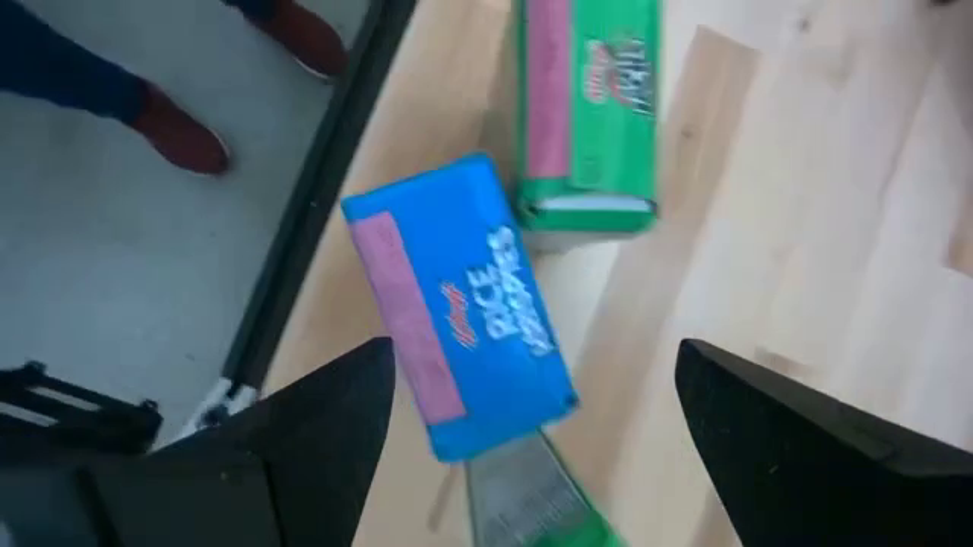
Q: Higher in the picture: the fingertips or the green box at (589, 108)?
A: the green box at (589, 108)
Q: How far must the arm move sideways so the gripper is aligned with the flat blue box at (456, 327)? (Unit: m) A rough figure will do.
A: 0.02 meters to the left
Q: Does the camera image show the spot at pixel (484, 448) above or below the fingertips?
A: below
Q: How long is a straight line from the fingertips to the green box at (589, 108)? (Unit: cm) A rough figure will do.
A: 6 centimeters
